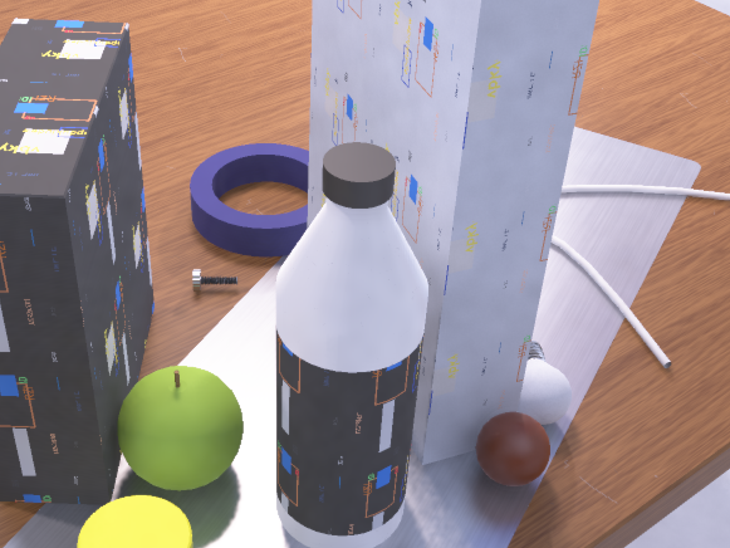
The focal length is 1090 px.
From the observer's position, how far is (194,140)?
0.856 meters

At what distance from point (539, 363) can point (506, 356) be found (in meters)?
0.062

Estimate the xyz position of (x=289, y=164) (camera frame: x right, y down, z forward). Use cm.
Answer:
(-5.5, -8.1, 80.2)

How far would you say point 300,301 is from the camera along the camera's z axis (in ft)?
1.535

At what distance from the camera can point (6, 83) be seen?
1.700 ft

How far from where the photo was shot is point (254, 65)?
954 millimetres

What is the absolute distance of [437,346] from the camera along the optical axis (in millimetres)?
550

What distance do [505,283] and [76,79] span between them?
0.757 feet

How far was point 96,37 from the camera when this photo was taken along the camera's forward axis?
55.9 cm

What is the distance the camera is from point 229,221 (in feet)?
2.406

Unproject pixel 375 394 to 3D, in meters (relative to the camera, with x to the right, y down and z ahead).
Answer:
(0.004, 0.053, 0.487)

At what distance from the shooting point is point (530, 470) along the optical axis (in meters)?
0.576

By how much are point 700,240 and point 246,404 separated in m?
0.356

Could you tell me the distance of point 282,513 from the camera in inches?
22.20

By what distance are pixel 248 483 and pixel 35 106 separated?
8.95 inches

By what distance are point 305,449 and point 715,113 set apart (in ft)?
1.863

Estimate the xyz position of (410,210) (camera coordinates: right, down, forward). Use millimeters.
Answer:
(23, -32, 546)
